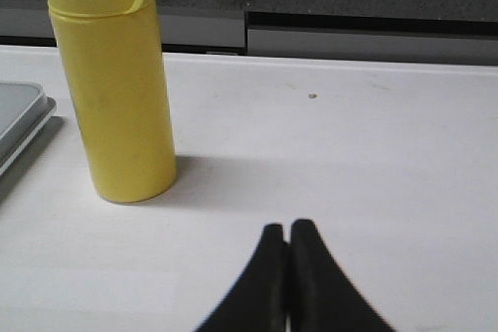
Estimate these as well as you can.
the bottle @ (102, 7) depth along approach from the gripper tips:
0.187 m
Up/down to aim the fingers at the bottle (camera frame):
up
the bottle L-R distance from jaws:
left 0.110 m
